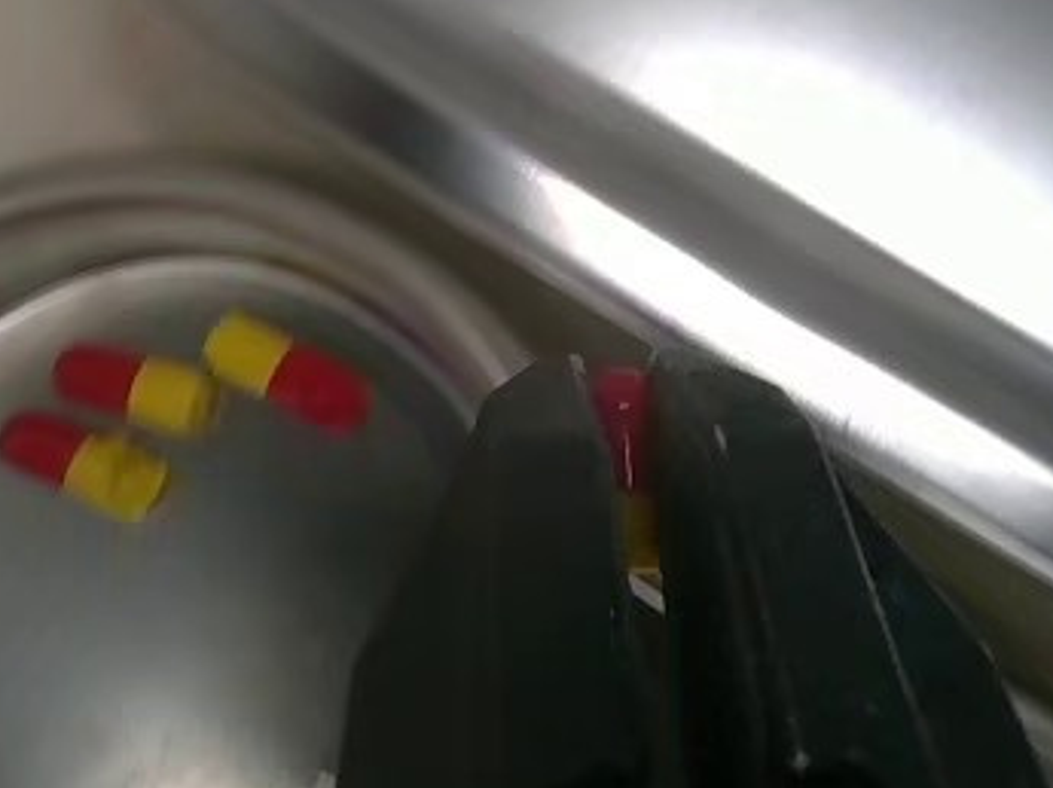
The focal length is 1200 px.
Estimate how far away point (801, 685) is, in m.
0.06
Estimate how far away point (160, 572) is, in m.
0.14
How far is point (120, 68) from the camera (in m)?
0.16
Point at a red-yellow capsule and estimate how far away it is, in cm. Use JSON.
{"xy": [169, 398], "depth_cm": 13.9}
